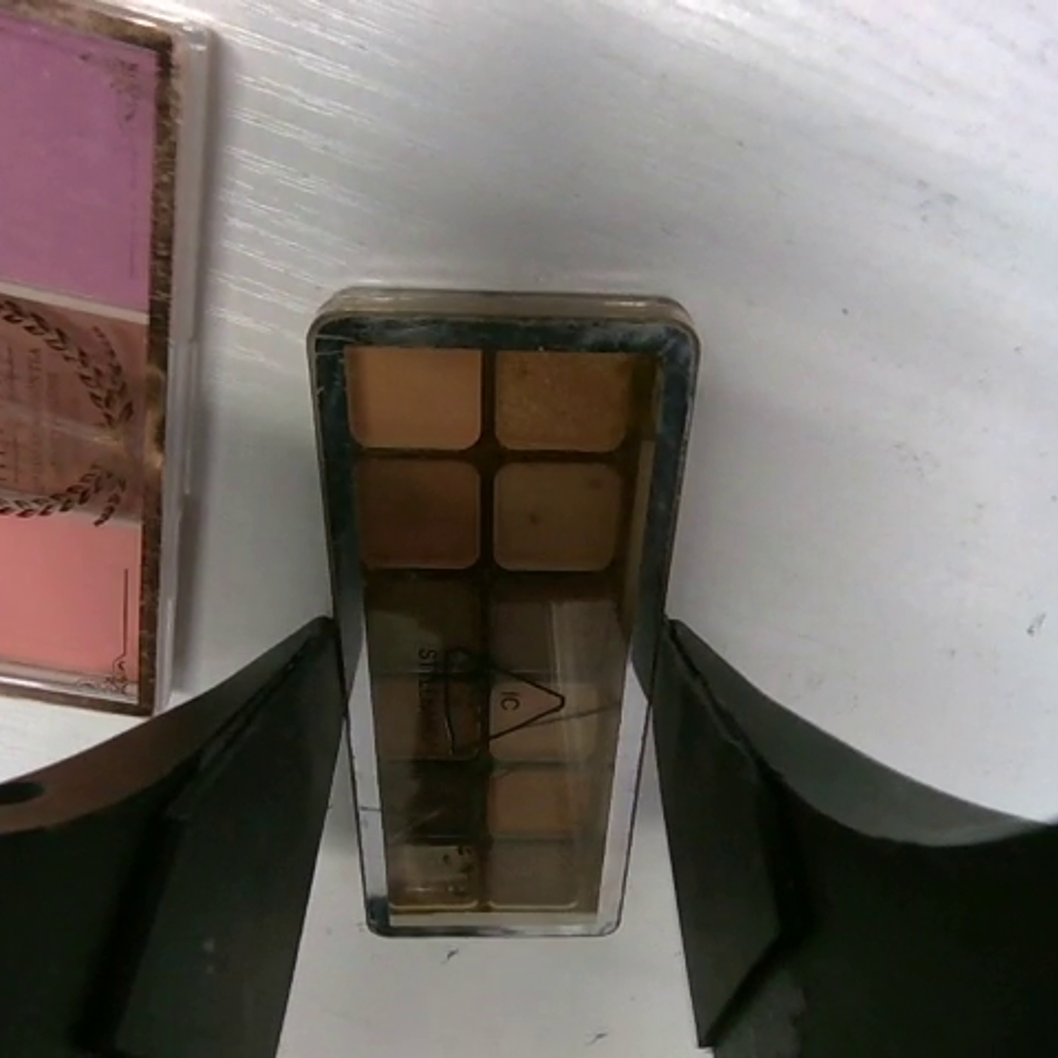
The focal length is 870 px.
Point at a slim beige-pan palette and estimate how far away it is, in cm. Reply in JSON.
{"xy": [503, 430], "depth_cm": 12.4}
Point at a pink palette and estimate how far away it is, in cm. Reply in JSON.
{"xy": [18, 142], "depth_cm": 10.1}
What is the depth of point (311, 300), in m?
0.118
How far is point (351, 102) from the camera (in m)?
0.106
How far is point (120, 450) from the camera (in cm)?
12.2
